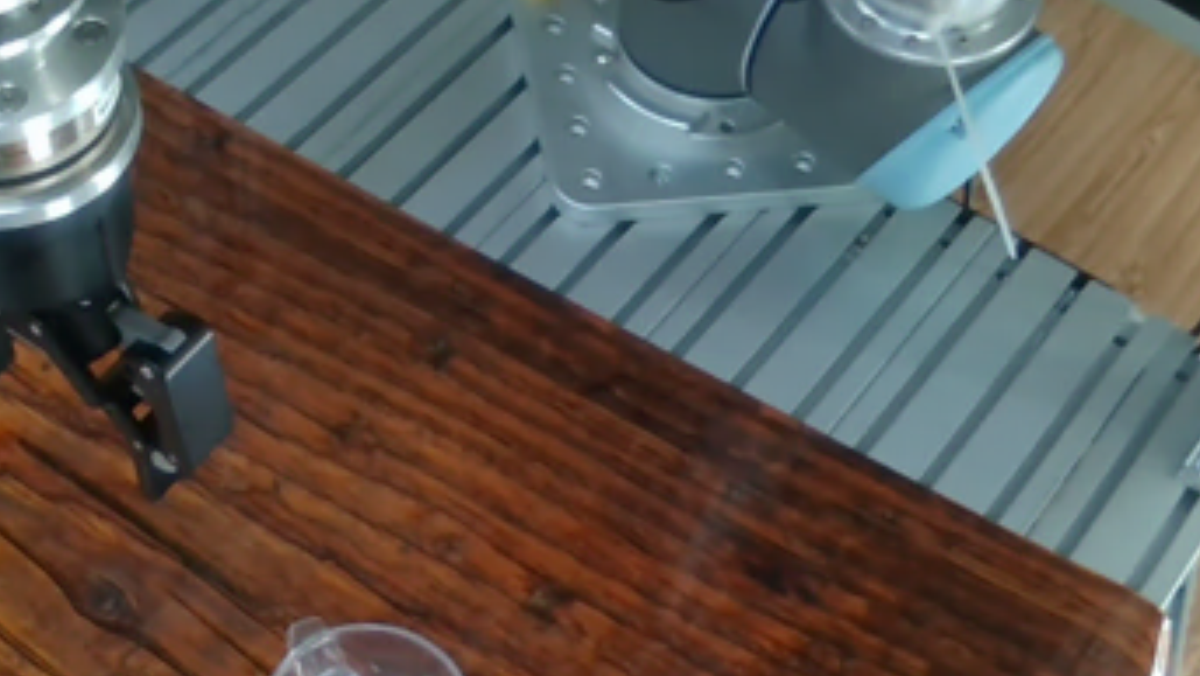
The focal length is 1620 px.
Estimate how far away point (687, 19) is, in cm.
94.3
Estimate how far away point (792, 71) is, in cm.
90.1
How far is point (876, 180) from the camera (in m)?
0.90
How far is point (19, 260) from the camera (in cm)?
51.0
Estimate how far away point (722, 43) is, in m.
0.93
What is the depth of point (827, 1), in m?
0.85
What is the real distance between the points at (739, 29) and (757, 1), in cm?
1.9
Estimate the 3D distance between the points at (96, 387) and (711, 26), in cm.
52.5
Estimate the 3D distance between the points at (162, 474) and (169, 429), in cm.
5.0
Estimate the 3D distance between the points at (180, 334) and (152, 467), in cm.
8.1
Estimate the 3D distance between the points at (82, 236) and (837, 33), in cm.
50.7
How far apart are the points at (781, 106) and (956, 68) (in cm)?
11.7
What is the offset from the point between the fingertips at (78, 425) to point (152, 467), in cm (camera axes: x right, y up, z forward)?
3.5, -1.9, -3.8
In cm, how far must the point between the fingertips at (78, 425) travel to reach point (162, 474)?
5.8
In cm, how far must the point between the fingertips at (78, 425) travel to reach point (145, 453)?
6.7
